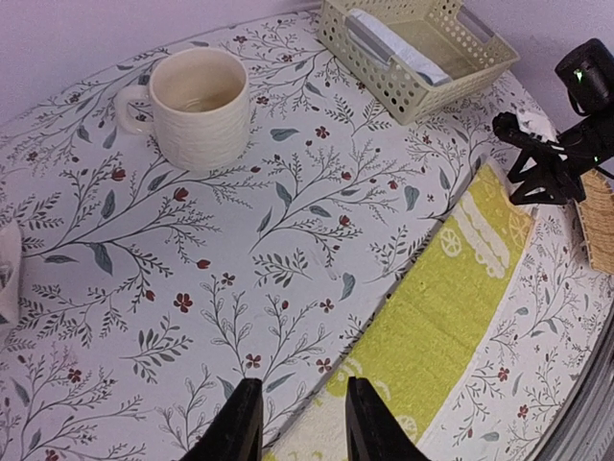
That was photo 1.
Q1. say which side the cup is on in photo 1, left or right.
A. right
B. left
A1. B

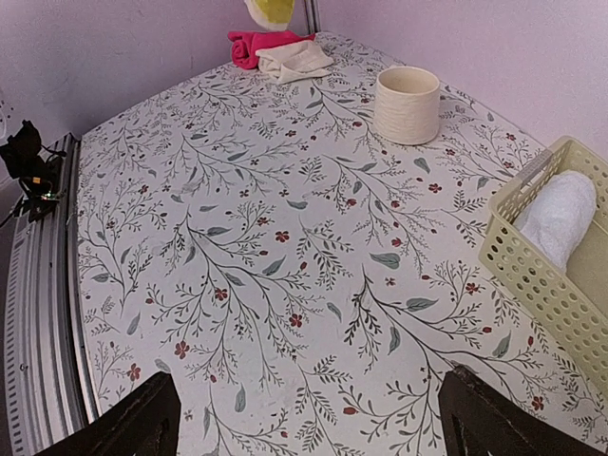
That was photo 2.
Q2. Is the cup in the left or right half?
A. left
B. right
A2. B

